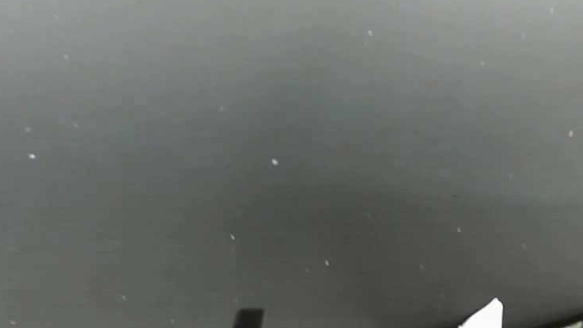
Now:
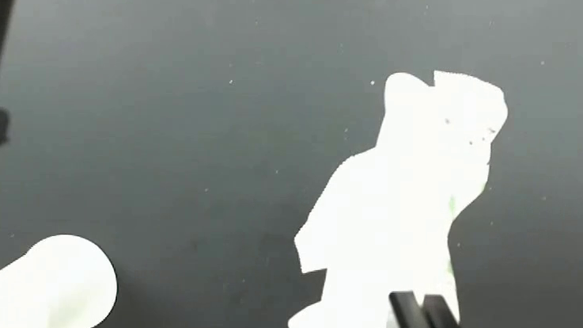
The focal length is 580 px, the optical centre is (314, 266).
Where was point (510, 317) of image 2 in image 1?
out of view
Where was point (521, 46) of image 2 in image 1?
[534, 110]
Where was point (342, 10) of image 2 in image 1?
[219, 42]
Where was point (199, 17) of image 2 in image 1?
out of view
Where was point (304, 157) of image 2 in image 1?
[169, 279]
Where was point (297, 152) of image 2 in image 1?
[155, 272]
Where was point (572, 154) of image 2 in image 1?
out of view
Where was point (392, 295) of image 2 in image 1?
moved
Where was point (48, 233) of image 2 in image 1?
out of view
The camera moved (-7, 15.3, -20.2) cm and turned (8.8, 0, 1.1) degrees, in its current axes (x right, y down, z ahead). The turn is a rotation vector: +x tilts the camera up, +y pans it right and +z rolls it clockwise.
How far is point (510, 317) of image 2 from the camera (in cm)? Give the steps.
In image 1: out of view, so can't triangulate
Depth ≈ 53.9 cm
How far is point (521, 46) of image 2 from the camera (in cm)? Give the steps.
In image 1: (534, 110)
Lens distortion: small
Corrected for the turn = (534, 110) rotated by (-8.8, 0, -1.1) degrees = (525, 198)
Shift in y = 198 - 46 = 152 px
Pixels from centre = 198 - 266 = -68 px
Depth = (focal length * move down - pixels from centre * move ahead) / shift = (580 * 15.3 - (-68) * (-20.2)) / 152 = (8874 - 1373.6) / 152 = 7500.4 / 152 = 49.3 cm
